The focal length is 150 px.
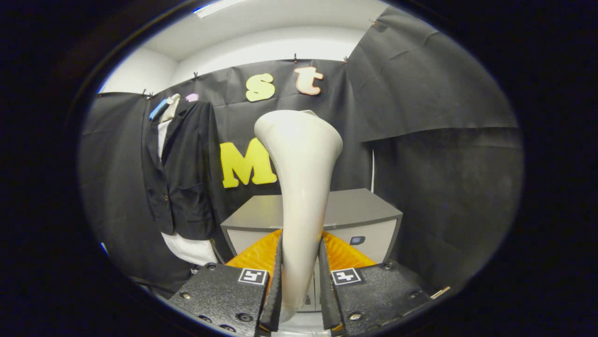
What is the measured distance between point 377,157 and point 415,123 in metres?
0.45

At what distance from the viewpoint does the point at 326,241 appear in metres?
0.11

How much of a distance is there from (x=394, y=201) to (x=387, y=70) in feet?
2.43

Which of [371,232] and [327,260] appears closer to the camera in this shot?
[327,260]

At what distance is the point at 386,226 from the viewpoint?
370 millimetres

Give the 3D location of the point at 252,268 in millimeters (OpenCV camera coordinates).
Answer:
(-32, 71, 72)

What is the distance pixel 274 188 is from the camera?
92.1 cm

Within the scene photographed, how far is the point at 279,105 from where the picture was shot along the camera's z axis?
85.6 centimetres

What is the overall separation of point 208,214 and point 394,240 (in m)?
0.66

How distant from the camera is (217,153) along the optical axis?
0.49 metres

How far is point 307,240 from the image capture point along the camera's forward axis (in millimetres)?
111

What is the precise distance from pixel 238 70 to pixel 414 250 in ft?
5.42

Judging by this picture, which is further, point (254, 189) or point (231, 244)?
point (254, 189)

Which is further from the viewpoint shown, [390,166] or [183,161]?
[390,166]

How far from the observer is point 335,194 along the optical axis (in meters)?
0.64

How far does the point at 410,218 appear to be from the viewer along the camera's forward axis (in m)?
0.54

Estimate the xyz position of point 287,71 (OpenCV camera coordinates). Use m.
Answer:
(-0.109, -0.781, 0.817)
